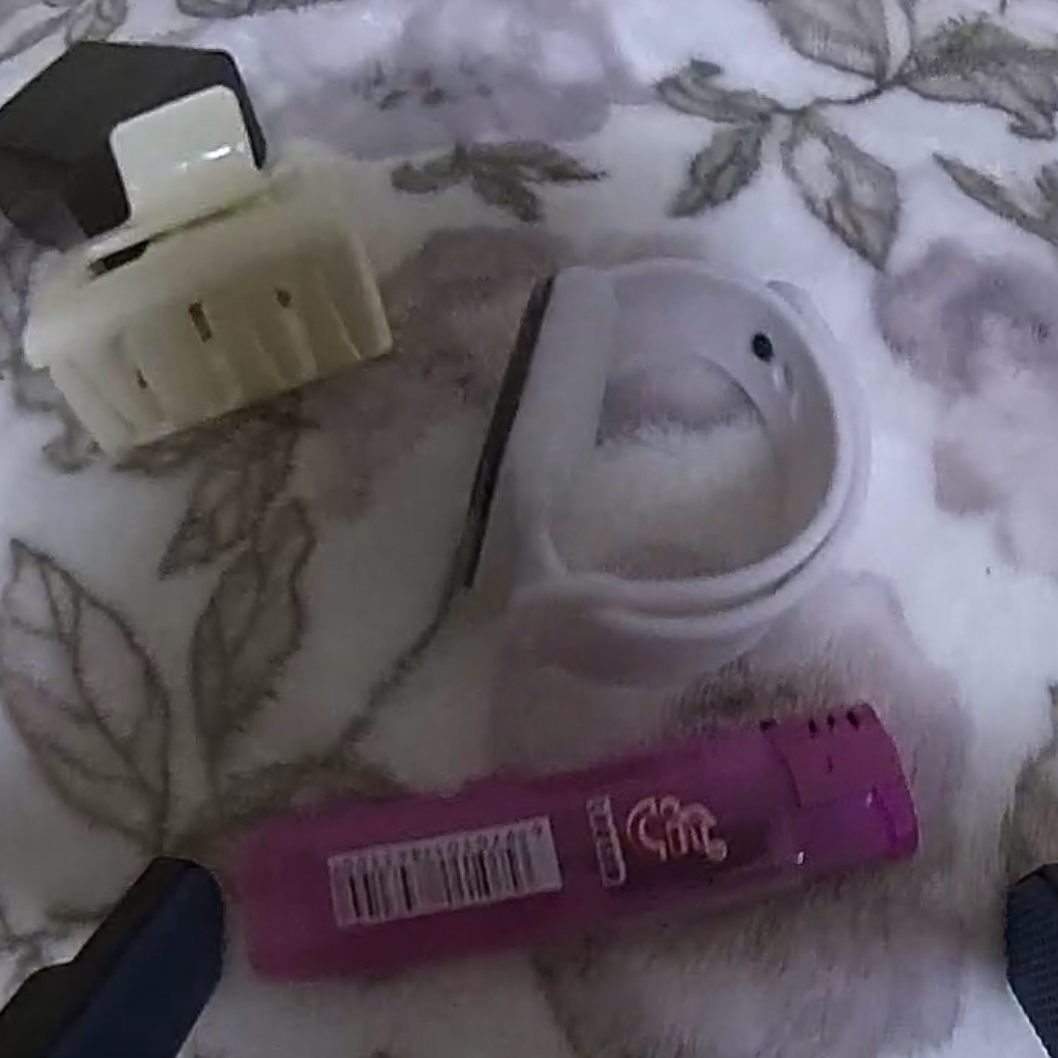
What width must the gripper clear to close on the purple lighter in centimeters? Digits only.
1.9
Find the distance between the purple lighter and the camera. Answer in centimeters. Digits only.
10.4
